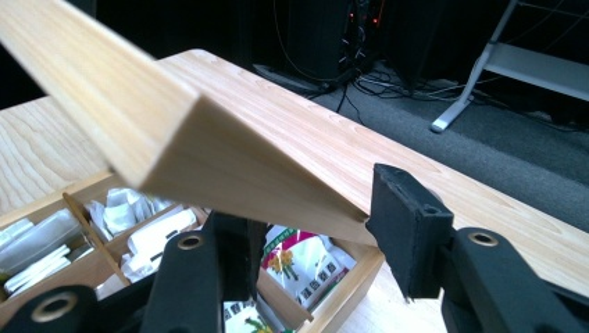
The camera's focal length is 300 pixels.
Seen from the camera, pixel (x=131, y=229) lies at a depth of 0.7 feet.
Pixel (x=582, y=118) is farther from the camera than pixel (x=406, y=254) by 5.3 feet.
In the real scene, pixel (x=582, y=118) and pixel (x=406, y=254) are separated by 7.4 feet, point to point.
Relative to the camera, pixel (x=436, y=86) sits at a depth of 6.2 feet.
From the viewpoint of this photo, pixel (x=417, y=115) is 5.6 feet away.
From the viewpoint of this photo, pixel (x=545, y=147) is 5.1 feet away.
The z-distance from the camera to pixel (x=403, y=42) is 5.6 feet.
